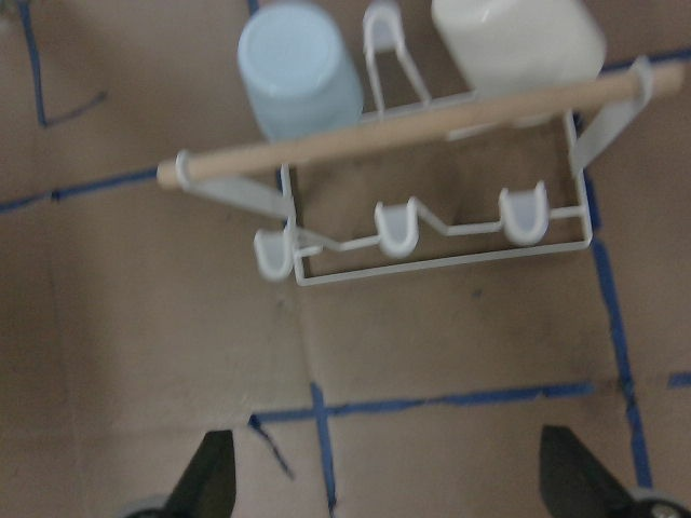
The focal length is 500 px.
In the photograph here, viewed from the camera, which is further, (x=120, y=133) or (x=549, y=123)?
(x=120, y=133)

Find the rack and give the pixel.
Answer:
[397, 231]

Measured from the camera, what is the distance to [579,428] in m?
0.38

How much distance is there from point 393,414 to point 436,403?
3.7 centimetres

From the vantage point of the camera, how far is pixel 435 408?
0.40 meters

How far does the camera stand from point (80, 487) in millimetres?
481

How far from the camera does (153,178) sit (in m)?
0.47

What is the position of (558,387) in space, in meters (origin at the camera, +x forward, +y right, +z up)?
(0.383, 0.161, -0.098)

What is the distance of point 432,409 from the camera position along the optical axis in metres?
0.41

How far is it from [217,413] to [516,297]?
277 mm

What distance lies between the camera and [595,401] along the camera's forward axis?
0.38m

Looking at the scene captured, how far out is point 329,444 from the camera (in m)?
0.42

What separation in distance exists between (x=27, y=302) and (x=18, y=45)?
0.863 feet

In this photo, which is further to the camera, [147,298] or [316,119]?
[147,298]

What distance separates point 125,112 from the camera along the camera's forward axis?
0.48m

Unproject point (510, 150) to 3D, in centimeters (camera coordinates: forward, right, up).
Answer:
(39.5, 12.8, 8.5)

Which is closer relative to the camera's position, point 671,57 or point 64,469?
point 671,57

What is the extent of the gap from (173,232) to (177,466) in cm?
21.4
